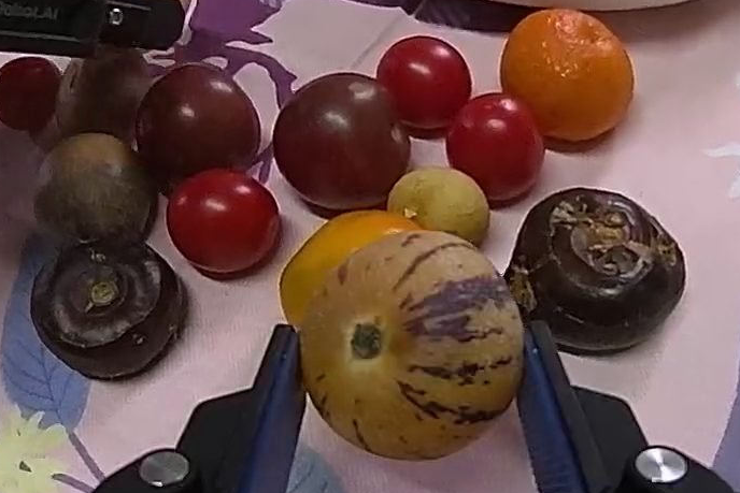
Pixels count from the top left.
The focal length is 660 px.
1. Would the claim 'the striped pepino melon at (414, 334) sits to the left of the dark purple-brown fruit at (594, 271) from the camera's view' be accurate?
yes
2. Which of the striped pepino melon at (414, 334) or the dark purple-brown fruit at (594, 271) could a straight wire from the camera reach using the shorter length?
the striped pepino melon
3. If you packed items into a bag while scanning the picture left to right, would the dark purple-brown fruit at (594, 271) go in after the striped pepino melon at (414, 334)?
yes
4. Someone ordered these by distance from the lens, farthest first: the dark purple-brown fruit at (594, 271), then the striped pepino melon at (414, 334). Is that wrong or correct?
correct
